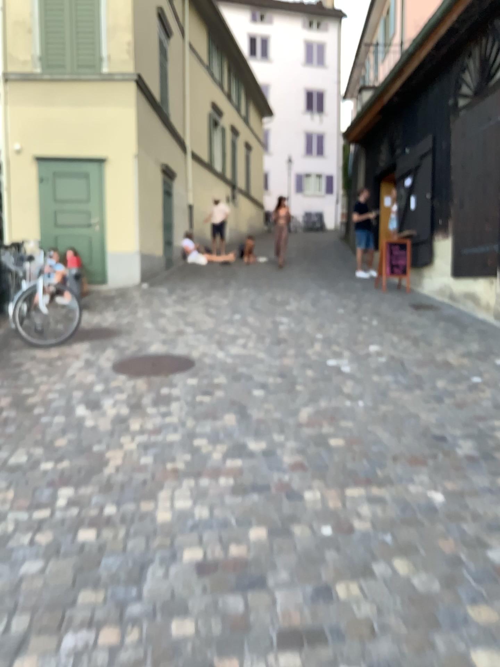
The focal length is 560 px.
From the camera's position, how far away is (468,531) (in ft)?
8.00

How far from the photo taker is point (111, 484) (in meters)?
2.86

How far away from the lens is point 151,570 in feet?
7.08

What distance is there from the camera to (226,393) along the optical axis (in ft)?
14.4

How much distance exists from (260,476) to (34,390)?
2256 millimetres

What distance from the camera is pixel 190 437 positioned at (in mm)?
3480

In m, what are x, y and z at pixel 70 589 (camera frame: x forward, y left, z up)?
(2.06, 0.65, -0.96)

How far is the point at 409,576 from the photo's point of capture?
2137mm

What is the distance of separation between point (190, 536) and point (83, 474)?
2.86ft

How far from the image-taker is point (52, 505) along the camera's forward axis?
2660 millimetres

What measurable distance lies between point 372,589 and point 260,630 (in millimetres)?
465

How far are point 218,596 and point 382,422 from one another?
6.72 ft

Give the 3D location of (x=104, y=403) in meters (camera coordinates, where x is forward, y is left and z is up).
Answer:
(4.10, 1.05, -0.56)

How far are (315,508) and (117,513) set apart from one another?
0.91 metres

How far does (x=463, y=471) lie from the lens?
119 inches

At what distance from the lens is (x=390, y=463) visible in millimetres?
3123

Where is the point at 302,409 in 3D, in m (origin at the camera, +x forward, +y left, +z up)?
(4.02, -0.38, -0.59)
